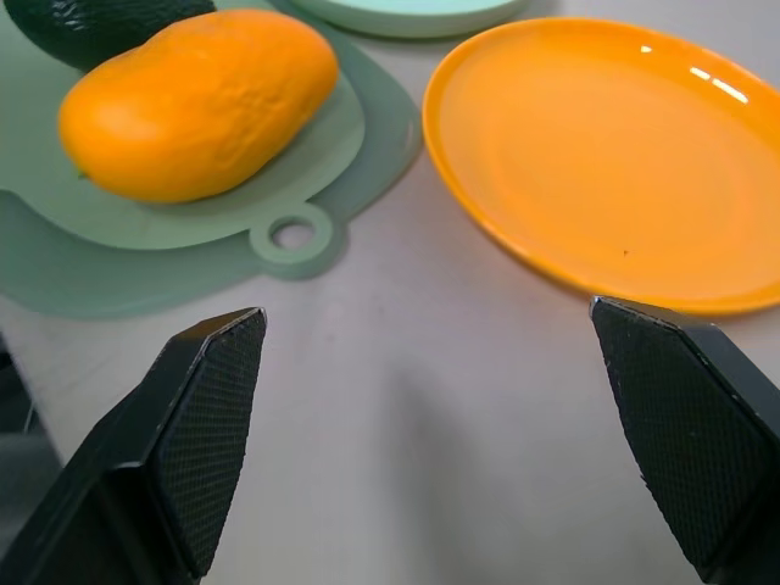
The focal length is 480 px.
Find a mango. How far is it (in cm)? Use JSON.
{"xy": [194, 104], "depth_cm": 15.7}
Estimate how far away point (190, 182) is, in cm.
17.2
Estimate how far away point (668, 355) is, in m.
0.07
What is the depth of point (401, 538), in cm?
13.7
